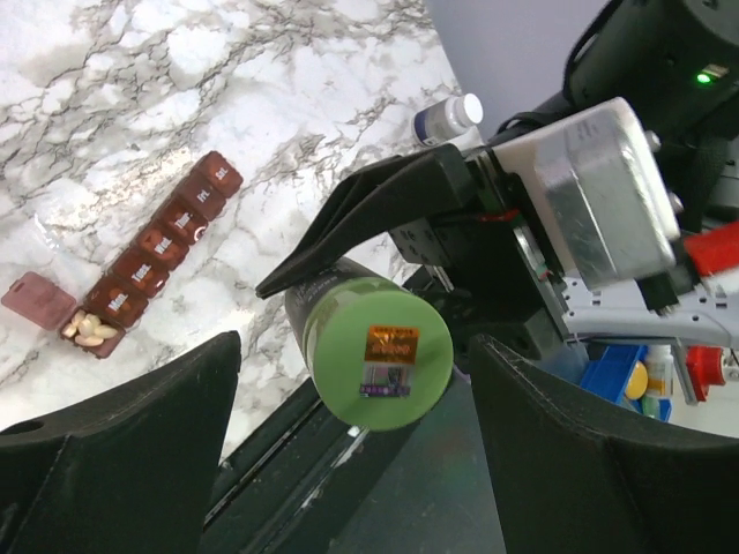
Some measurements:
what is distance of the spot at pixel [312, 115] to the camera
0.514 metres

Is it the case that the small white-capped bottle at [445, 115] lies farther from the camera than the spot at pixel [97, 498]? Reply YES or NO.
YES

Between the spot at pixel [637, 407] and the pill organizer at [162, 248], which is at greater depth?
the spot at pixel [637, 407]

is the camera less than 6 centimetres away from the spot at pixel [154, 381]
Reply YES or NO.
NO

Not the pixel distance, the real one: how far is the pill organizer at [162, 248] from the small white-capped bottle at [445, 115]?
0.385 metres

